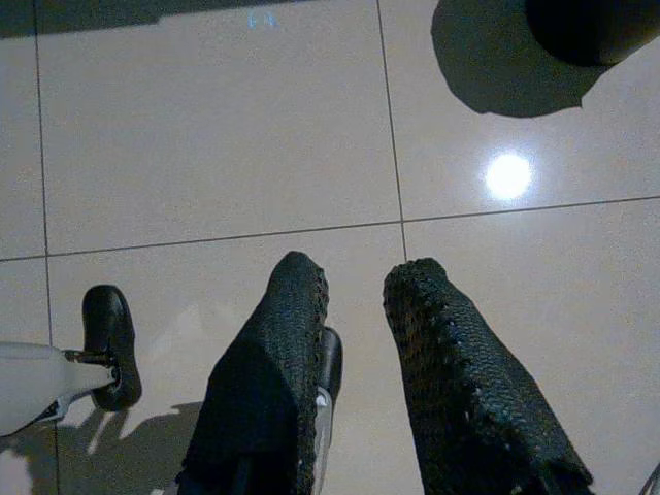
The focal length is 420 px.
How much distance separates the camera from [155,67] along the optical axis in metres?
0.695

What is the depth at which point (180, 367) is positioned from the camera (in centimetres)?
65.1

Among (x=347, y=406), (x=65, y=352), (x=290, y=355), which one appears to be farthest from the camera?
(x=347, y=406)

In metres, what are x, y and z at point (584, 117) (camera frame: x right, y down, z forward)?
(0.416, -0.206, 0.683)

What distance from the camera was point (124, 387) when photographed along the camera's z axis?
613 mm

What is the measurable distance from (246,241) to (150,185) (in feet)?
0.607

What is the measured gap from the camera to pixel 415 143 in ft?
2.237

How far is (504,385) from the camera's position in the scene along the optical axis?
60mm

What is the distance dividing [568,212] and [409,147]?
0.275 m

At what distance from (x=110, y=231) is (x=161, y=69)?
0.281m

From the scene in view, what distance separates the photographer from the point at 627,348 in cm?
64.8

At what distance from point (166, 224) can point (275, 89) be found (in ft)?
0.933

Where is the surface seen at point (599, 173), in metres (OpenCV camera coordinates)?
(0.436, -0.112, 0.675)

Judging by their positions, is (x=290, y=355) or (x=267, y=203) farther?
(x=267, y=203)

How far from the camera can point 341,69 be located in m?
0.692

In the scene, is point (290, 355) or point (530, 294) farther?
point (530, 294)

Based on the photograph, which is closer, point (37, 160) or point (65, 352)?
point (65, 352)

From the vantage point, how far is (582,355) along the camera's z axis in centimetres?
64.9

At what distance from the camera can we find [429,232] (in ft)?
2.193

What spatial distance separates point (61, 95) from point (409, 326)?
2.652 ft

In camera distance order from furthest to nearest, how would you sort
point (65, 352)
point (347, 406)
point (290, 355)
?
1. point (347, 406)
2. point (65, 352)
3. point (290, 355)

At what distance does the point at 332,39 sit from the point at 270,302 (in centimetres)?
71.4

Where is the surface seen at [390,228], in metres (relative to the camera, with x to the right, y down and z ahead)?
(0.095, -0.023, 0.669)
